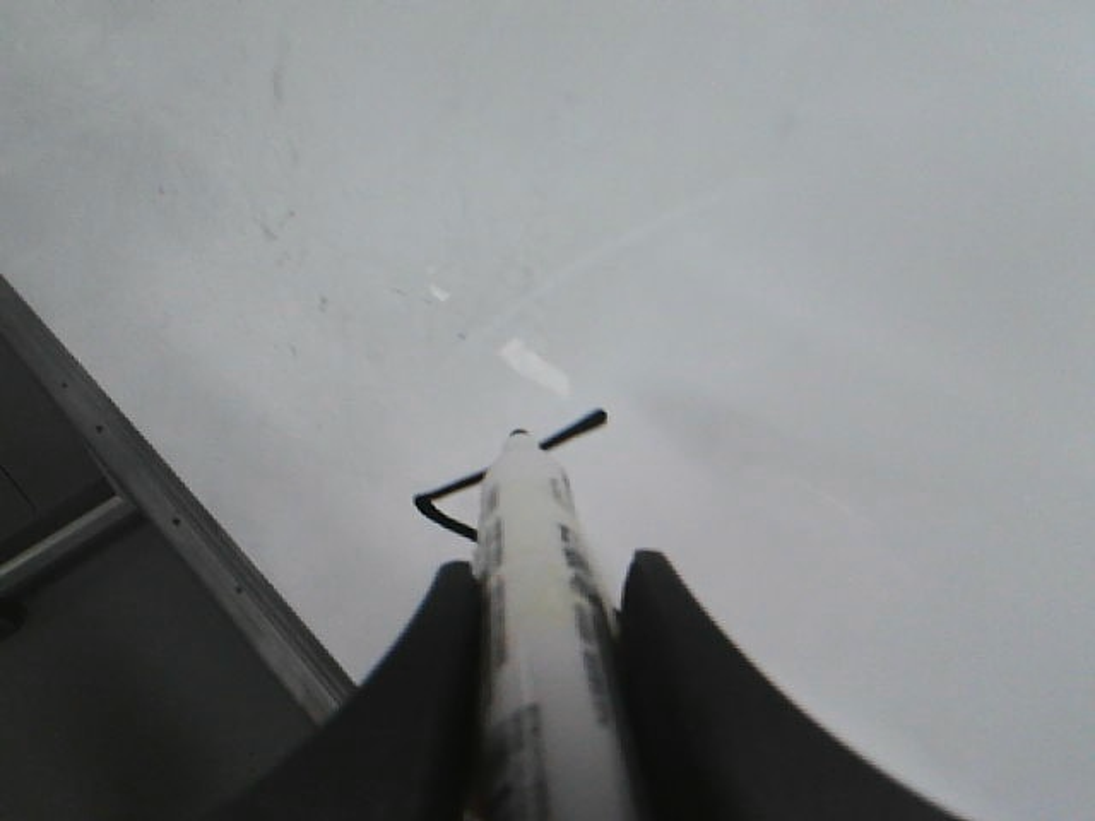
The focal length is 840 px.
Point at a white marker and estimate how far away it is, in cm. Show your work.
Position in the image: (534, 614)
Opposite edges: (482, 628), (610, 626)
Apparent span = √((610 - 482)² + (628 - 626)²) = 128 px
Physical span ≈ 1.4 cm
Depth = focal length · physical span / apparent span = 840 · 1.4 / 128 = 9.2 cm
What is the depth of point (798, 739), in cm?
7.0
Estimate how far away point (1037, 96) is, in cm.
17.7
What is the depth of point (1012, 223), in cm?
17.6
